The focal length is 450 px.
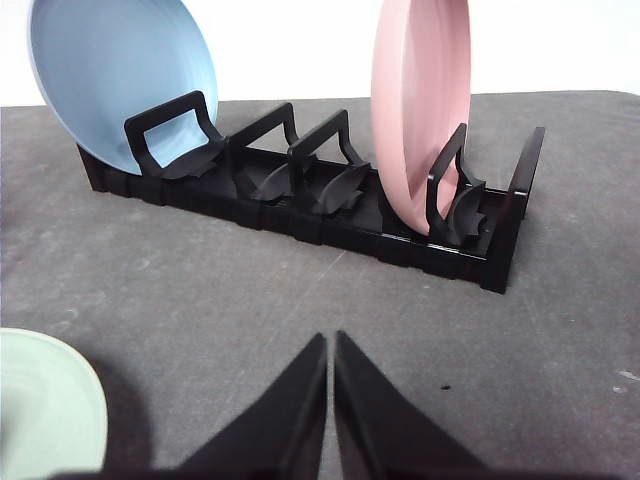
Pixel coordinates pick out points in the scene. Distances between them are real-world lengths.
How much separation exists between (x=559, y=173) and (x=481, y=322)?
0.251 meters

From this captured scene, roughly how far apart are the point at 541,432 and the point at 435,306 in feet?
0.328

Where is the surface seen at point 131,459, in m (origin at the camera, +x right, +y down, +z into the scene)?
(-0.096, 0.108, 0.222)

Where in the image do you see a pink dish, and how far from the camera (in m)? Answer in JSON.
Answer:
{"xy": [420, 111], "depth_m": 0.365}

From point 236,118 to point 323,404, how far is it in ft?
1.912

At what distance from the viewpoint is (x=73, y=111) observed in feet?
1.270

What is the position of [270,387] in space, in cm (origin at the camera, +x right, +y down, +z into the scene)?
(-1.2, 3.1, 9.3)

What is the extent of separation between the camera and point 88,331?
0.297m

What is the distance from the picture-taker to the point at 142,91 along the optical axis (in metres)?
0.457

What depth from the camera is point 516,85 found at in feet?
2.256

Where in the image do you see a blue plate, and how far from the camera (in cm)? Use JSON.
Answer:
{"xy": [115, 84], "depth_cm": 43.4}

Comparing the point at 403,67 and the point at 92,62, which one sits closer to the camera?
the point at 403,67

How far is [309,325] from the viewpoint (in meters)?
0.295

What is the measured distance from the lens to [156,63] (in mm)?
467

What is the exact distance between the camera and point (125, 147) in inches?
17.16

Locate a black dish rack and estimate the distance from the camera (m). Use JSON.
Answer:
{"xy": [330, 200], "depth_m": 0.387}

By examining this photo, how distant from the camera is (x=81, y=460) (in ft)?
0.697

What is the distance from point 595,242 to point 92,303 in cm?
38.2

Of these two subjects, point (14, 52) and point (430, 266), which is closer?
point (430, 266)

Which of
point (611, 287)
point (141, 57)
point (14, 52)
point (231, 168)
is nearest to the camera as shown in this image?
point (611, 287)
